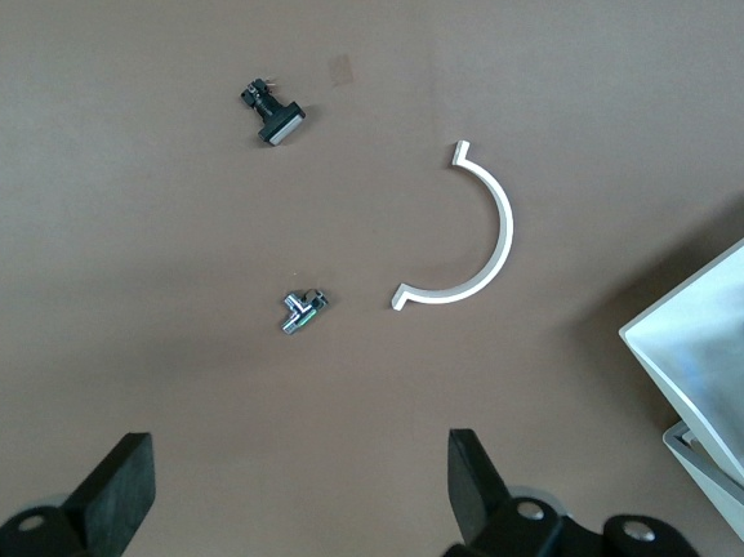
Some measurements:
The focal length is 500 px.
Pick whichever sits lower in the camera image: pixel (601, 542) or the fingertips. pixel (601, 542)
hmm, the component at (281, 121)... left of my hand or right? left
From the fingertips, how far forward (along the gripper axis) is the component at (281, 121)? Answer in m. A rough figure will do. 0.36
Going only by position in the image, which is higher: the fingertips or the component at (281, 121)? the component at (281, 121)
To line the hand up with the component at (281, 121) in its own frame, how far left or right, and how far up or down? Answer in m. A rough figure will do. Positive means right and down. [-0.04, -0.16]
